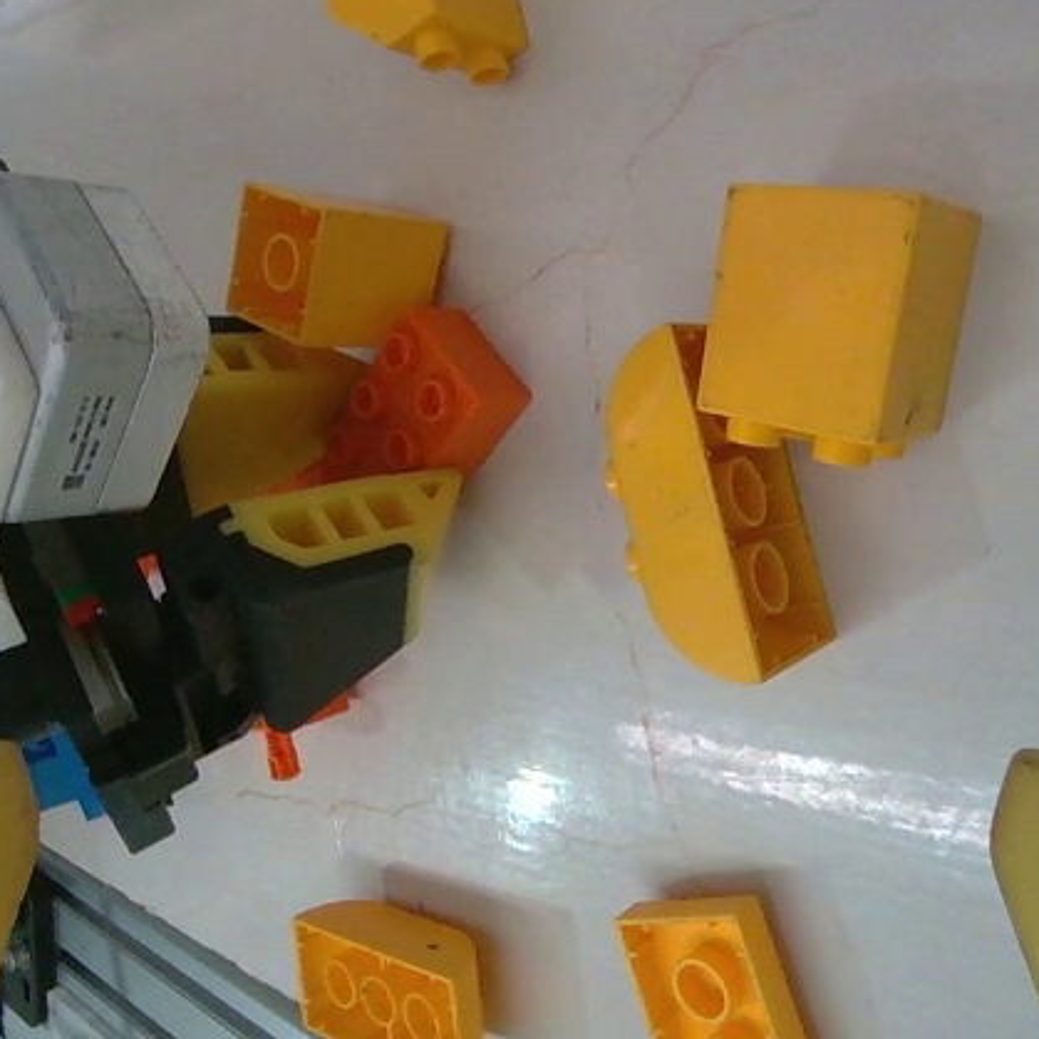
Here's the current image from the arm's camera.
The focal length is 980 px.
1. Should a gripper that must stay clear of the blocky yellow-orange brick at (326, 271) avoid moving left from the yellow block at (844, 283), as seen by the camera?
yes
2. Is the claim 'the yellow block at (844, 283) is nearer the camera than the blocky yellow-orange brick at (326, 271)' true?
yes
